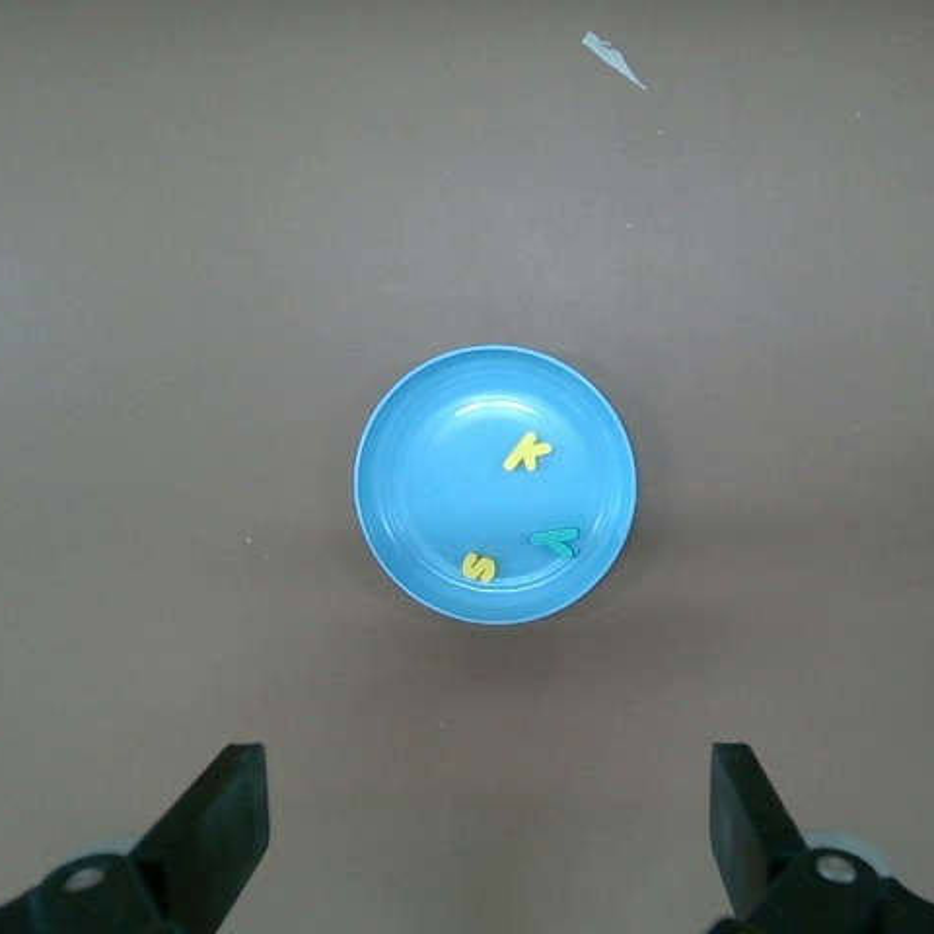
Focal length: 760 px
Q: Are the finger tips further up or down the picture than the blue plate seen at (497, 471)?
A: down
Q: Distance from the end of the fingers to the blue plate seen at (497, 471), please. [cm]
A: 39 cm
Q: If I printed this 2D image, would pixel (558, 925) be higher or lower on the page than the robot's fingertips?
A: lower
